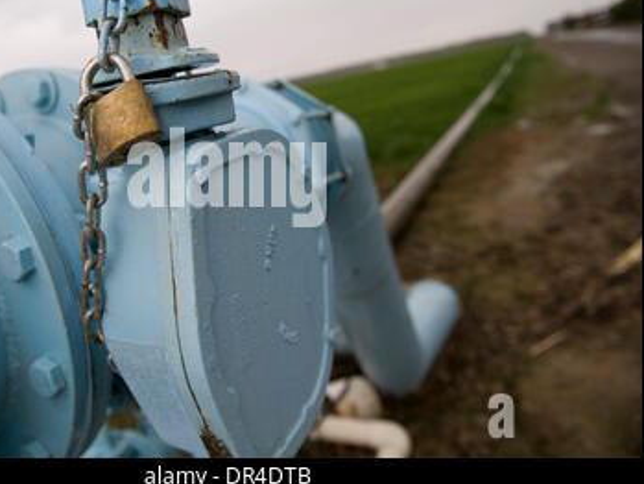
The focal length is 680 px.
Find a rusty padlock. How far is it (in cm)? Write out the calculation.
Pixel: (120, 113)
Opposite edges: (113, 54), (124, 161)
Size in the image = √((124 - 113)² + (161 - 54)²) = 108 px
Actual size ≈ 7.5 cm
Depth = focal length × actual size / size in the image = 680 × 7.5 / 108 = 47.2 cm
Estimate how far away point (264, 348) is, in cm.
58.1
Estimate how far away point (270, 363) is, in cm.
59.0
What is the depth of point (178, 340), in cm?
50.6
